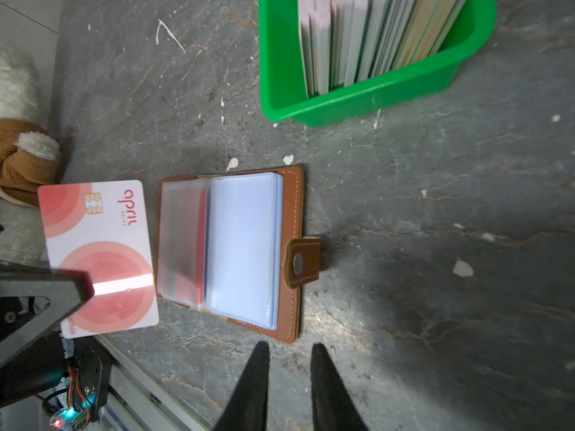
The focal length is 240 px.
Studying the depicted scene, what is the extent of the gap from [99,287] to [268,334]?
0.350 feet

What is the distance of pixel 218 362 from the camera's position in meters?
0.19

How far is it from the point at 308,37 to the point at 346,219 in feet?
0.28

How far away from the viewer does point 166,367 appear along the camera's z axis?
222mm

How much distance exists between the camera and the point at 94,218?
0.476 feet

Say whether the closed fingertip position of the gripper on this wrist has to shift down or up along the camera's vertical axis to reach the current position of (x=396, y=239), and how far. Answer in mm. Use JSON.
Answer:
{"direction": "up", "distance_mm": 39}

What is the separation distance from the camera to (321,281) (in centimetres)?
14.7

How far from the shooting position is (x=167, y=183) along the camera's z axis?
8.73 inches

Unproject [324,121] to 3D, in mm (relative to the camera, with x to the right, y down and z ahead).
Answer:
(21, -51, 139)

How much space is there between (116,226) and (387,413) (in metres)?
0.18

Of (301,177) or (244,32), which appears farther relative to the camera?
(244,32)

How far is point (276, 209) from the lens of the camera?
157 millimetres

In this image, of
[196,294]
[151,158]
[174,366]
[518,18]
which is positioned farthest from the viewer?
[151,158]

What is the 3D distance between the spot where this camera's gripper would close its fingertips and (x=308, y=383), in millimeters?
71

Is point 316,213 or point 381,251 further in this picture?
point 316,213

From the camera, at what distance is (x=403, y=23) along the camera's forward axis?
0.10m

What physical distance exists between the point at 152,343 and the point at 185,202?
0.455 feet

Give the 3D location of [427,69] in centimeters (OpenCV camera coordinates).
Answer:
(5.1, -5.0, 8.8)

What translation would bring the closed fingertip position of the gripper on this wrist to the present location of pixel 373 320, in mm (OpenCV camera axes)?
(47, 3, 35)

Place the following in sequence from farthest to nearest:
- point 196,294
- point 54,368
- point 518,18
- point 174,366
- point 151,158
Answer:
point 54,368
point 151,158
point 174,366
point 196,294
point 518,18

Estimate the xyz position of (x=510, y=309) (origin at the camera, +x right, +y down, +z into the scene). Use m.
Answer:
(0.095, 0.038, 0.101)

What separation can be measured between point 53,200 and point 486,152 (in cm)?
22.8

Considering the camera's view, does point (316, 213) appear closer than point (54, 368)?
Yes

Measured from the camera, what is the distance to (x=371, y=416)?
0.13 meters

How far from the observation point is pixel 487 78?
11.0cm

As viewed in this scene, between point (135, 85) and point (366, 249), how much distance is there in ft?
1.01

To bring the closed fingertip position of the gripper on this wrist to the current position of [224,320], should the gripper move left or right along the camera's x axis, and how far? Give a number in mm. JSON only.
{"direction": "left", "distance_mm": 49}
